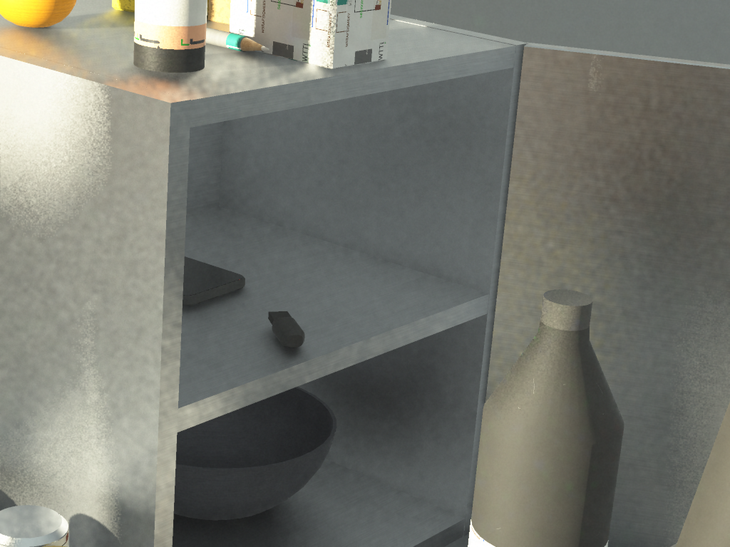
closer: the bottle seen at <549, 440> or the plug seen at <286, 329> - The bottle.
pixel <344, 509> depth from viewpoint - 132 centimeters.
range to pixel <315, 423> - 135 centimeters.
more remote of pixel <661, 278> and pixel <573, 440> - Pixel <661, 278>.
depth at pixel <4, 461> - 110 centimeters.
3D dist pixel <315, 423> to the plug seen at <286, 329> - 25 centimeters.
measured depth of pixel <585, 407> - 96 centimeters.
